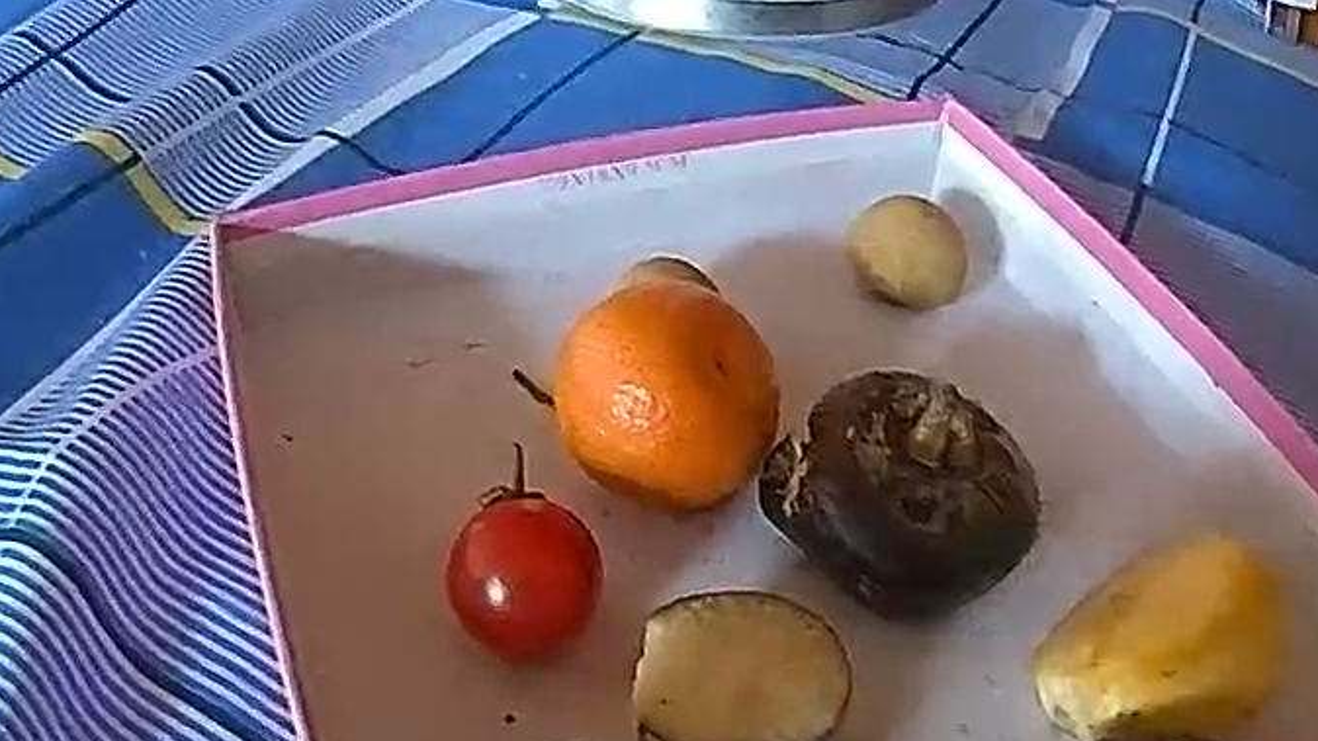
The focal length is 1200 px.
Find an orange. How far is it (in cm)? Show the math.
Location: (665, 388)
Edge pixels: (559, 353), (777, 428)
Size in the image = sqrt((777 - 559)^2 + (428 - 353)^2) = 231 px
True size: about 4.1 cm
Distance from the camera = focal length * true size / size in the image = 1200 * 4.1 / 231 = 21.3 cm
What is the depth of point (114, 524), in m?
0.21
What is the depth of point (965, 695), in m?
0.20
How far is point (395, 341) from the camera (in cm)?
25.9
